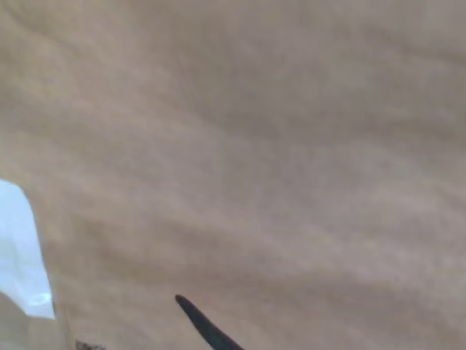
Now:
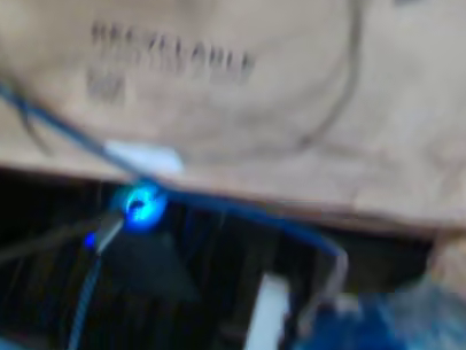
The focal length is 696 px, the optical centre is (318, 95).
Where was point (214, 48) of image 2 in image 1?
out of view
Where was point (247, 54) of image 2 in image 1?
out of view
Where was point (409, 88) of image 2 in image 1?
out of view
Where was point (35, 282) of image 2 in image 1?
out of view
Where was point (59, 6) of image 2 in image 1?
out of view
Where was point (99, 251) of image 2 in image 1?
out of view
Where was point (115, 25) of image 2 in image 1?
out of view
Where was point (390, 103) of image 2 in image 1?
out of view
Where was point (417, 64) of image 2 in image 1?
out of view
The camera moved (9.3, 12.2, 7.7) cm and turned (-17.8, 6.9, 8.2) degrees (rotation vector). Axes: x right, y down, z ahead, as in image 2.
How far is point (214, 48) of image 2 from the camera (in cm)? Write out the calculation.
Same point in image 1: out of view, so can't triangulate
Depth ~ 40.9 cm
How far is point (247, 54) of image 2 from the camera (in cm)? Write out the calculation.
Same point in image 1: out of view, so can't triangulate
Depth ~ 41.2 cm
